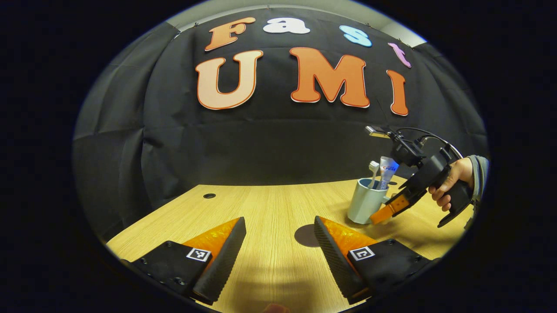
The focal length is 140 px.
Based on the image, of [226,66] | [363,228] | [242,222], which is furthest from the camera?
[226,66]

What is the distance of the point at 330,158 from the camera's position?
0.573 m

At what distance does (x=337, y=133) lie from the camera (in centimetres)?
53.9

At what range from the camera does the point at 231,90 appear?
17.78 inches

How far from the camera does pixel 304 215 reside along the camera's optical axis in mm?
362

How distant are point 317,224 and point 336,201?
14.04 inches

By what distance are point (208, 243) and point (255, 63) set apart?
613mm

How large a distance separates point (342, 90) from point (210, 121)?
0.563 m

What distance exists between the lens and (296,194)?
1.680ft

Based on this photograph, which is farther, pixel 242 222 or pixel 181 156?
pixel 181 156

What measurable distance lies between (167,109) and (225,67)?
32.2cm

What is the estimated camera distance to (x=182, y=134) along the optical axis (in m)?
0.488

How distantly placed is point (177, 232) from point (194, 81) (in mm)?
635

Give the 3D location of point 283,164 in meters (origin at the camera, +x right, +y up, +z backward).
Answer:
(0.017, -0.020, -0.568)

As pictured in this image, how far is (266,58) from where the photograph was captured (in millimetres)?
417

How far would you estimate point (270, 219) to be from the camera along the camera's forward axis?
0.350m

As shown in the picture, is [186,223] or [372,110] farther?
[372,110]

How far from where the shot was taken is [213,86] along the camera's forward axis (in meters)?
0.438

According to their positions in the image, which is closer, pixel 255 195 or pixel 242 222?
pixel 242 222

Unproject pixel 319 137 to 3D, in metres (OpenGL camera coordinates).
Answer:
(0.163, 0.105, -0.540)

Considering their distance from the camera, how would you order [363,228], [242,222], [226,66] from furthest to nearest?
1. [226,66]
2. [363,228]
3. [242,222]

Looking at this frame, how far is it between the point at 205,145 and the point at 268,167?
0.284 metres

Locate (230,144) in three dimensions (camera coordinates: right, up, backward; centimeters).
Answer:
(-19.4, 7.1, -52.4)
